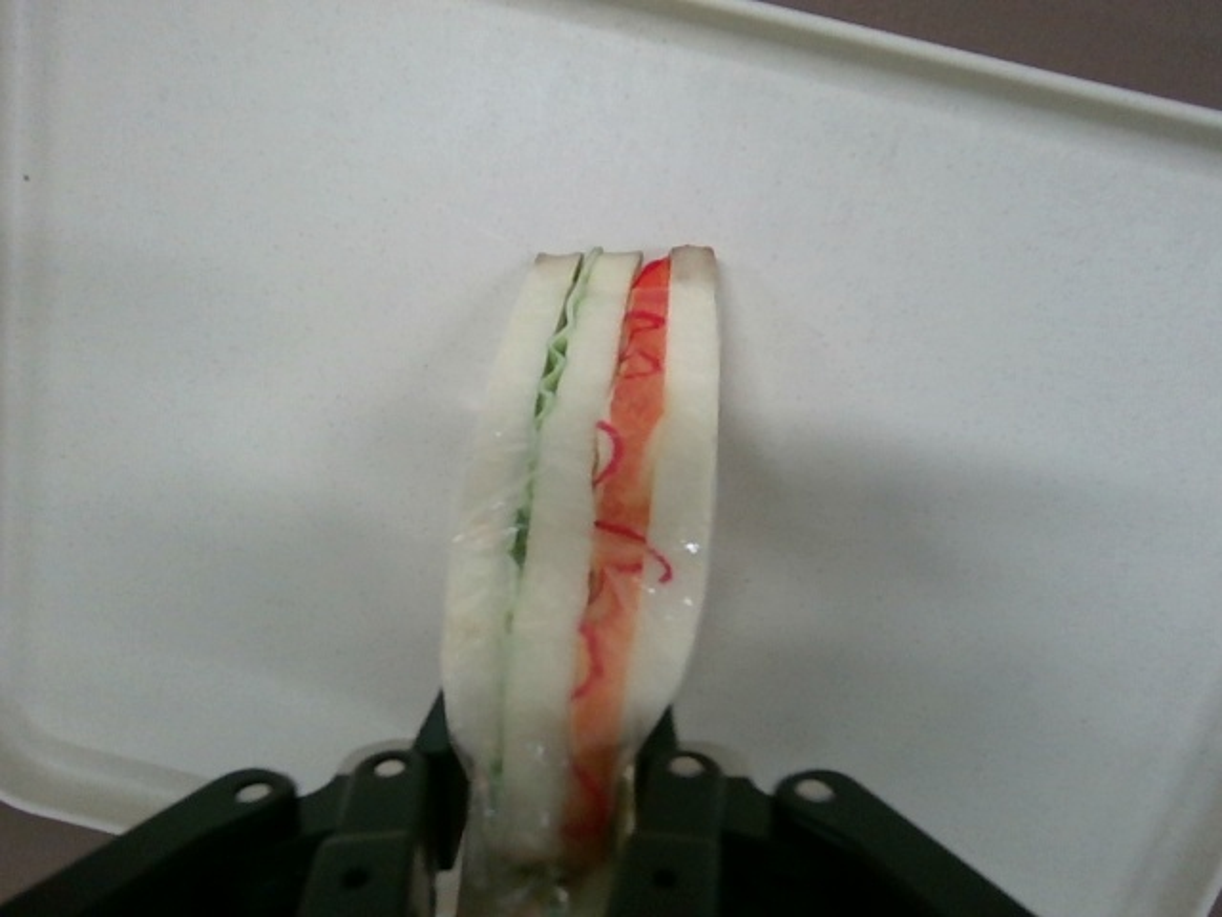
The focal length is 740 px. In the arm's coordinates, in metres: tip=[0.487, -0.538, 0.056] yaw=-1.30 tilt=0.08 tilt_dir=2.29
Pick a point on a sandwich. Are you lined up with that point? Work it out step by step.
Sandwich: pixel (585, 553)
Where the gripper would land: (561, 705)
Error right in the image ≈ 0.009 m
Error up in the image ≈ 0.045 m
Image right, in the arm's axes = (cos(yaw), sin(yaw)) = (cos(-1.30), sin(-1.30)) = (0.267, -0.964)
Image up, in the arm's axes = (-sin(yaw), cos(yaw)) = (0.964, 0.267)
Move = error right · image right + error up · image up = 0.009 · (0.267, -0.964) + 0.045 · (0.964, 0.267) = (0.046, 0.003) m
Goal = tip + move = (0.487, -0.538) + (0.046, 0.003) = (0.533, -0.535) m
Length of the move = √(0.046² + 0.003²) = 0.046 m
Lined up (within 0.02 m)? 0.046 ≥ 0.02, so no
